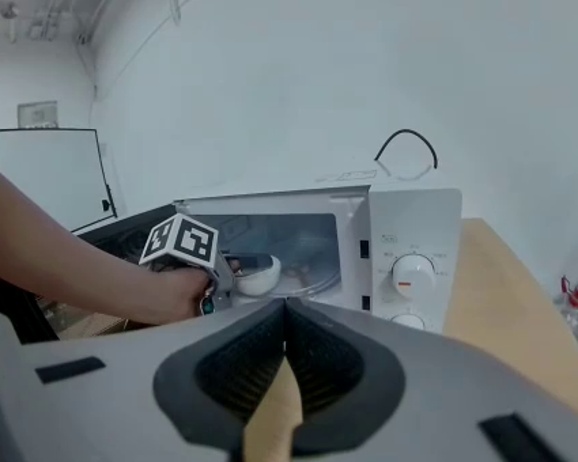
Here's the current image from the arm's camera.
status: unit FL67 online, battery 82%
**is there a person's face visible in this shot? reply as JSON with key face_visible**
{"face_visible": false}

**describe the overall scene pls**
A wide-angle gripper camera looks at a white microwave on a wooden surface, with a pale wall behind it. An arm reaches in from the left holding a device with black-and-white square markers, next to a white bowl at the microwave opening. Dark gripper fingers fill the bottom center.

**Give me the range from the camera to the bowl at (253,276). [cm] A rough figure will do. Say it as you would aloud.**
Thirty-three centimetres.

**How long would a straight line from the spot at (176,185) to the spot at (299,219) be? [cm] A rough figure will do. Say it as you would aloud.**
One hundred four centimetres.

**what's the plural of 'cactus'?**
The plural of 'cactus' is 'cacti', though 'cactuses' is also accepted.

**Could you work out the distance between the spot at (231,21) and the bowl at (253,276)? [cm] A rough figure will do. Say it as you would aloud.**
One hundred ten centimetres.

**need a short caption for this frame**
A hand holds a marker-covered handheld gripper at an open white microwave.

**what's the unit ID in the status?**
The unit ID is FL67.

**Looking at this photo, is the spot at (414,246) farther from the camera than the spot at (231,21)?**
Nope.

